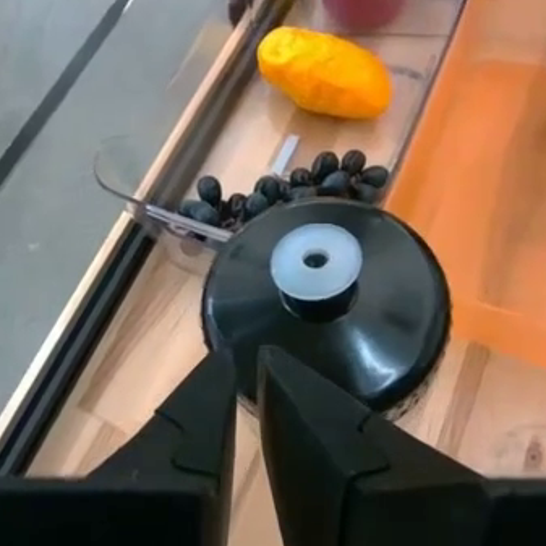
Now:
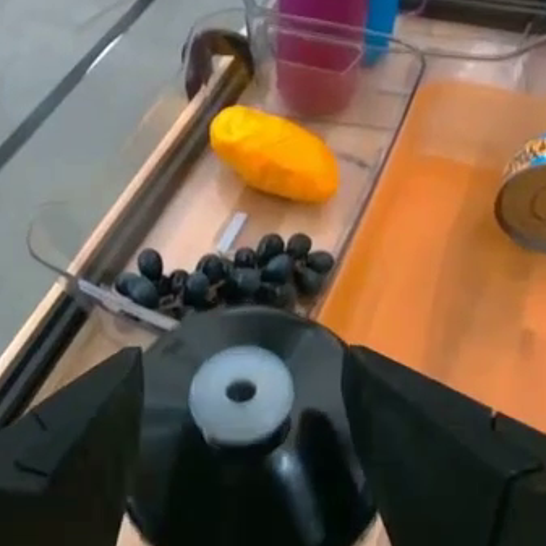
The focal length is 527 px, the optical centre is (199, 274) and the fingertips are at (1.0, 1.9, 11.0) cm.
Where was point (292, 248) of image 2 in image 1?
[346, 165]
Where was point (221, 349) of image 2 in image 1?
[296, 227]
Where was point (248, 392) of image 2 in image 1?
[322, 260]
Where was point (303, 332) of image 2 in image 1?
[371, 218]
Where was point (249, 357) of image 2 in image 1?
[322, 230]
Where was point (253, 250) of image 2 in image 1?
[308, 169]
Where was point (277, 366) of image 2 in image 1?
[347, 238]
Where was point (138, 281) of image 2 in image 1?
[199, 205]
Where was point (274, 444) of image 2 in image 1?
[345, 307]
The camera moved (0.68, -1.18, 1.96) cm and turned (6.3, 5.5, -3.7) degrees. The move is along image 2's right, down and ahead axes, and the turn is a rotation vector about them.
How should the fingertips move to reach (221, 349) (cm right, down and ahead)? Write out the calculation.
Match in image 1: (296, 227)
Lens distortion: small
Corrected for the turn = (296, 227) rotated by (-6.3, -5.5, 3.7) degrees = (245, 290)
Parallax in y = 290 − 349 = -59 px
Pixels from centre = 290 − 274 = 16 px
Depth = (focal length × move down − pixels from centre × move ahead) / parallax = (527 × (-1.18) − 16 × 1.96) / (-59) = (-621.86 − 31.36) / (-59) = -653.22 / (-59) = 11.1 cm
Right of the camera = (x − centre x) × depth / focal length = (221 − 199) × 11.1 / 527 = 0.5 cm
Down from the camera = (y − centre y) × depth / focal length = (349 − 274) × 11.1 / 527 = 1.6 cm
From the fingertips = (right, down, depth) − fingertips = (0.5, 1.6, 11.1) − (1.0, 1.9, 11.0) = (-0.5, -0.3, 0.1) cm
Between the fingers? yes
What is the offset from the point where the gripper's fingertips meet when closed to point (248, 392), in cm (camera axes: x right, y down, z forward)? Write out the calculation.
Match in image 1: (322, 260)
Lens distortion: small
Corrected for the turn = (322, 260) rotated by (-6.3, -5.5, 3.7) degrees = (269, 324)
Parallax in y = 324 − 392 = -68 px
Pixels from centre = 324 − 274 = 50 px
Depth = (focal length × move down − pixels from centre × move ahead) / parallax = (527 × (-1.18) − 50 × 1.96) / (-68) = (-621.86 − 98) / (-68) = -719.86 / (-68) = 10.6 cm
Right of the camera = (x − centre x) × depth / focal length = (248 − 199) × 10.6 / 527 = 1.0 cm
Down from the camera = (y − centre y) × depth / focal length = (392 − 274) × 10.6 / 527 = 2.4 cm
From the fingertips = (right, down, depth) − fingertips = (1.0, 2.4, 10.6) − (1.0, 1.9, 11.0) = (0.0, 0.5, -0.4) cm
Between the fingers? yes
